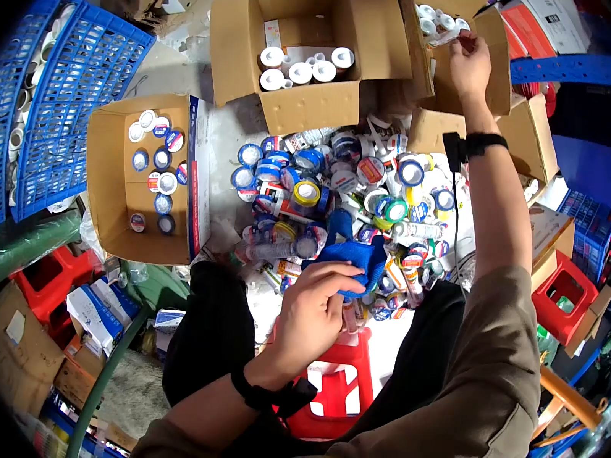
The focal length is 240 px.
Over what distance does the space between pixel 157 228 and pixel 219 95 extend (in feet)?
1.737

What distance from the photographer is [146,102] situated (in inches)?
21.20

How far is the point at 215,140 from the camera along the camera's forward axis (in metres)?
0.638

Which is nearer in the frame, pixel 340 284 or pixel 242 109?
pixel 340 284

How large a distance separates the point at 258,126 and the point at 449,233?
75.0 cm

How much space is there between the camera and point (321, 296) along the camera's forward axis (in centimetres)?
24.3

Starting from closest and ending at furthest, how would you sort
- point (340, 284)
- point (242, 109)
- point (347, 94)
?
1. point (340, 284)
2. point (347, 94)
3. point (242, 109)

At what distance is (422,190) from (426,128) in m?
0.221

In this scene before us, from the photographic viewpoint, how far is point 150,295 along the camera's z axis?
77.8 cm

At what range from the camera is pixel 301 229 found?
64.4cm

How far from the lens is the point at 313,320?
9.31 inches

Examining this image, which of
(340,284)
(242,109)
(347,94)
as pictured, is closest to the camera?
(340,284)

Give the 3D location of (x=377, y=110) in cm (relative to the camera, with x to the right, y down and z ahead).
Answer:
(20.2, -34.0, 59.3)

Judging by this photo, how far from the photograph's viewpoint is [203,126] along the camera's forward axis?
0.563 metres

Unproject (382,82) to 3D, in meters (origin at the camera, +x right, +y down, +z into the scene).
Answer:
(0.201, -0.393, 0.519)

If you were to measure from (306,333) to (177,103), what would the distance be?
2.467ft

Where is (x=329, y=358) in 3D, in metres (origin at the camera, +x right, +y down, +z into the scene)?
(0.082, 0.472, 0.758)

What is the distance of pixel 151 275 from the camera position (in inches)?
29.77

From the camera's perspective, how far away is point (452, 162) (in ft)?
1.056

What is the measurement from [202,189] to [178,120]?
0.827ft

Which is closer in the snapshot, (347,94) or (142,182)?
(347,94)

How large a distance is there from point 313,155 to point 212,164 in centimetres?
31.5
